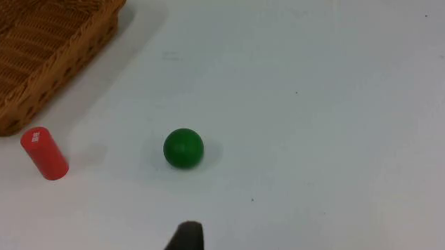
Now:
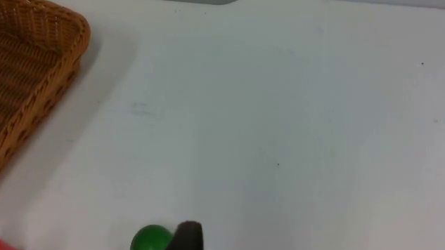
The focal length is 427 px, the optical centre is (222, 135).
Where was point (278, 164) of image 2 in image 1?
[296, 94]
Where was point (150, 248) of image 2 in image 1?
[183, 146]
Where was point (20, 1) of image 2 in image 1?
out of view
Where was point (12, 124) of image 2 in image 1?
[60, 53]
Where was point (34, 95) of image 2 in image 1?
[79, 32]
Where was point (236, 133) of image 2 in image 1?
[257, 72]
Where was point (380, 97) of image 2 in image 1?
[390, 43]
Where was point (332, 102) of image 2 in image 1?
[345, 47]
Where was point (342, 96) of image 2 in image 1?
[354, 43]
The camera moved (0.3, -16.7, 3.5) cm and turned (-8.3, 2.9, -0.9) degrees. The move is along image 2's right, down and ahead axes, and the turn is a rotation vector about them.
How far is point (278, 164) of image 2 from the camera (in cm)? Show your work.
Match in image 1: (296, 94)
Lens distortion: small
Without the rotation = (296, 94) rotated by (8.3, -2.9, 0.9) degrees = (277, 32)
Shift in y = 32 − 164 = -132 px
Pixels from centre = 32 − 135 = -103 px
Depth = (focal length × move down − pixels from centre × move ahead) ÷ shift = (427 × (-16.7) − (-103) × 3.5) ÷ (-132) = (-7130.9 − (-360.5)) ÷ (-132) = -6770.4 ÷ (-132) = 51.3 cm
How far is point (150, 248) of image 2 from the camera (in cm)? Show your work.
Match in image 1: (183, 146)
Lens distortion: small
Without the rotation = (183, 146) rotated by (8.3, -2.9, 0.9) degrees = (161, 83)
Shift in y = 83 − 248 = -165 px
Pixels from centre = 83 − 135 = -52 px
Depth = (focal length × move down − pixels from centre × move ahead) ÷ shift = (427 × (-16.7) − (-52) × 3.5) ÷ (-165) = (-7130.9 − (-182)) ÷ (-165) = -6948.9 ÷ (-165) = 42.1 cm
